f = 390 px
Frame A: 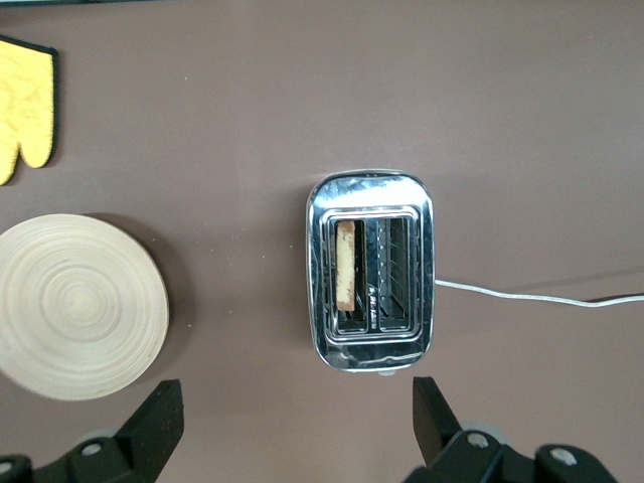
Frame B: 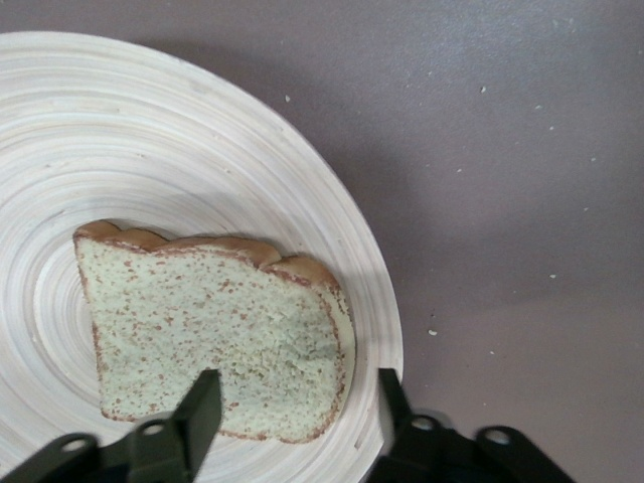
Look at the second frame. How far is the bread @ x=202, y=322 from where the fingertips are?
6.2 cm
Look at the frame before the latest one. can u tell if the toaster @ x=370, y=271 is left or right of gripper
Right
